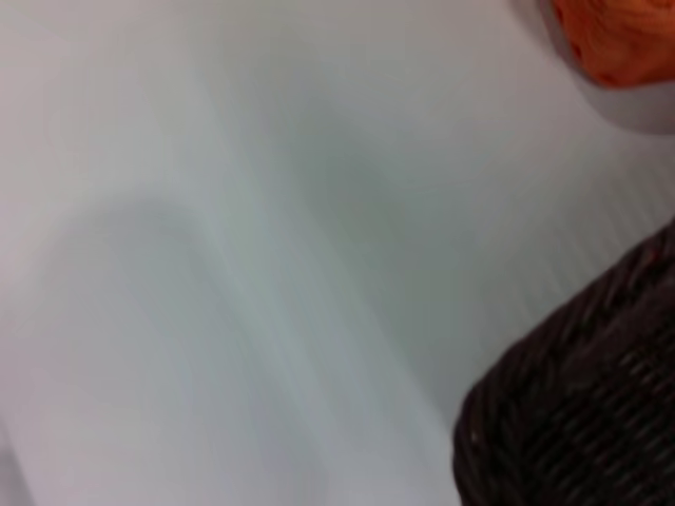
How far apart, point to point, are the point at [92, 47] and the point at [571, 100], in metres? approx 0.243 m
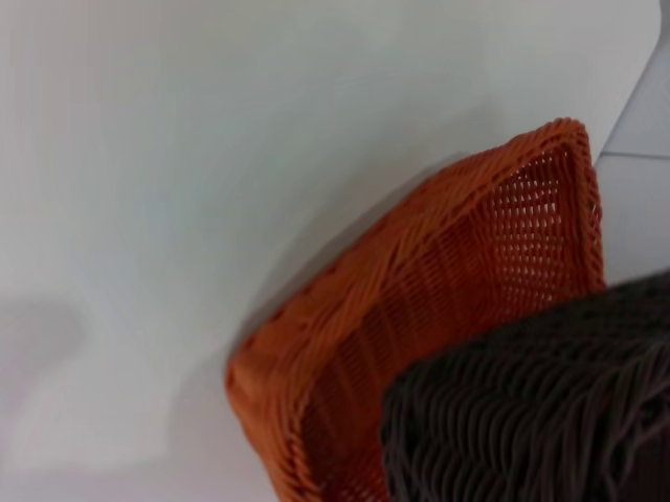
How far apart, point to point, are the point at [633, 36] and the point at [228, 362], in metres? approx 0.530 m
